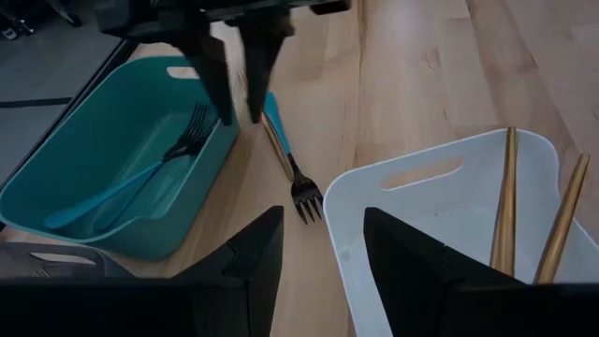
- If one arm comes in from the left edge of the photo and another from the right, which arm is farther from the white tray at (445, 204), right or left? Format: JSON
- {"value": "left"}
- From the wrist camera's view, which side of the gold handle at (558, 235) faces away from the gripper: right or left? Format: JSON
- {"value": "right"}
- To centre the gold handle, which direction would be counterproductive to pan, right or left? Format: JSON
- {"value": "left"}
